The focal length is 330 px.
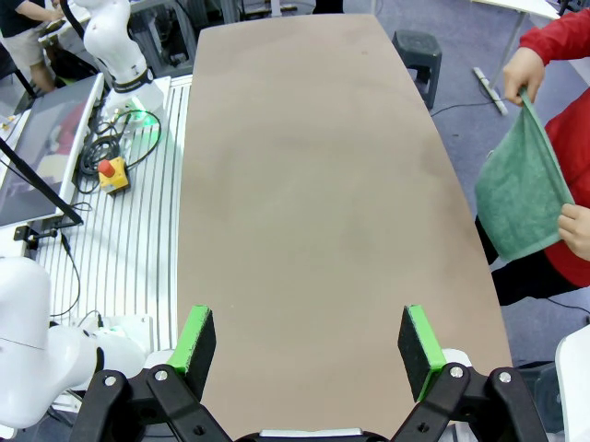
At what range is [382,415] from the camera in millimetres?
479

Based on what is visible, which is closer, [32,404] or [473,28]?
[32,404]

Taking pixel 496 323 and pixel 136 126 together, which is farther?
pixel 136 126

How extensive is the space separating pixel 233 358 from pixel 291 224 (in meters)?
0.270

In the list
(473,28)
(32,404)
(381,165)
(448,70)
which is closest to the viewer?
(32,404)

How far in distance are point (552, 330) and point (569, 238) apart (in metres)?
1.389

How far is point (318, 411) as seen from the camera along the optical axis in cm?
48.8

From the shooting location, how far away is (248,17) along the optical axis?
7.494 feet

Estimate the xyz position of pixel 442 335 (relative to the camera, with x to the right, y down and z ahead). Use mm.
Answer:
(258, 190, 534)

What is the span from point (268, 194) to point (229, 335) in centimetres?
28.5

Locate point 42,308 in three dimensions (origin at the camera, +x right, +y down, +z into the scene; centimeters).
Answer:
(-34.1, 10.8, 34.8)

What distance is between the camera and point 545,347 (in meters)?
1.281

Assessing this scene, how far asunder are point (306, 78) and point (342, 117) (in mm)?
168

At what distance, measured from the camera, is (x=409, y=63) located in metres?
1.709

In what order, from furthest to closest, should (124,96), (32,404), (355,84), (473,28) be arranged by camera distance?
(473,28), (124,96), (355,84), (32,404)

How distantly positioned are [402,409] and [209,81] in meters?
0.888

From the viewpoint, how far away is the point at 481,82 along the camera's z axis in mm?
2053

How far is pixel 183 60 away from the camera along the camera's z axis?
83.41 inches

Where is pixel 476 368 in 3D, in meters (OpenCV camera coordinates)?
(0.321, 0.252, 0.502)

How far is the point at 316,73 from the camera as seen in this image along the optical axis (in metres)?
0.826

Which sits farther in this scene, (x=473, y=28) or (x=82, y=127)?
(x=473, y=28)

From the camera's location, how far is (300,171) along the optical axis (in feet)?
2.259

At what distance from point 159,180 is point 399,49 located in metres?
1.529
